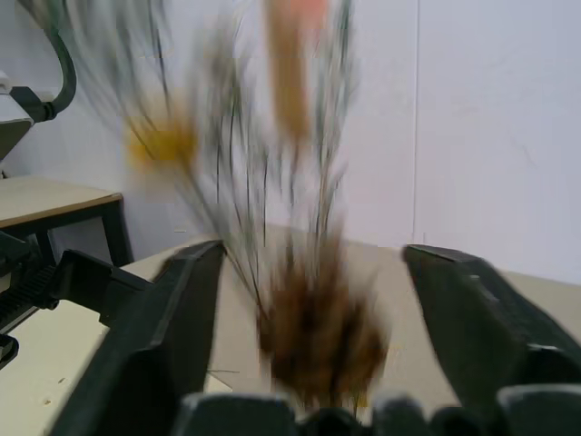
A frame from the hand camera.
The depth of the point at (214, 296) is 3.8 in.
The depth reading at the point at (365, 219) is 26.0 in.
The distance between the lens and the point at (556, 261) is 19.2 in.
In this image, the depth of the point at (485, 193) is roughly 20.7 in.
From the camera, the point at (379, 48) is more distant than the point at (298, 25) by 18.2 in.
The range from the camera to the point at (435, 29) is 20.0 in.
